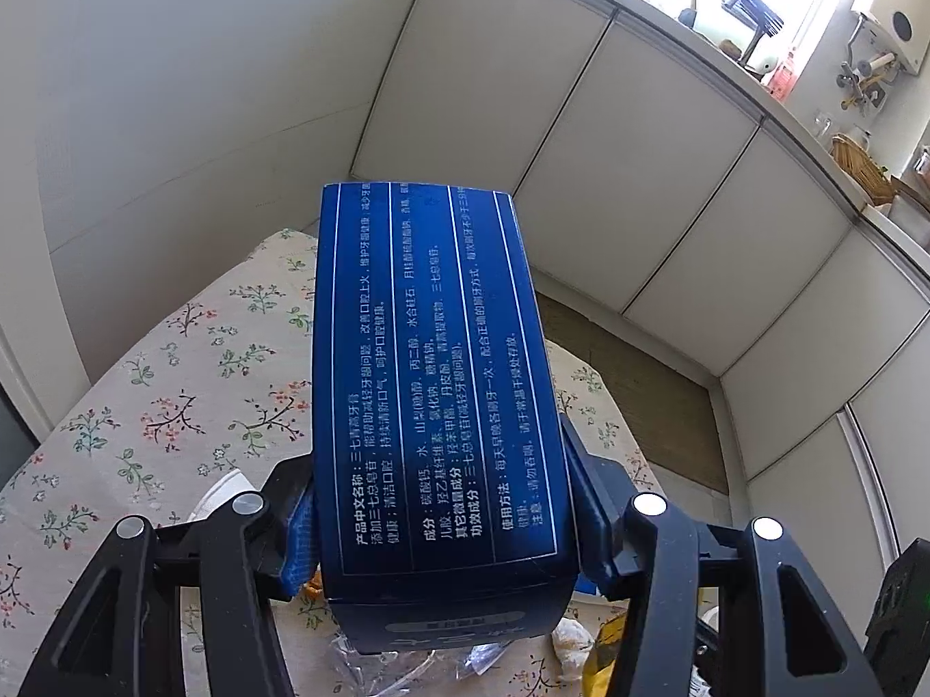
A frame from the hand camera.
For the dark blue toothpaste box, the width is 57 mm.
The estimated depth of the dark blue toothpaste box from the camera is 99 mm.
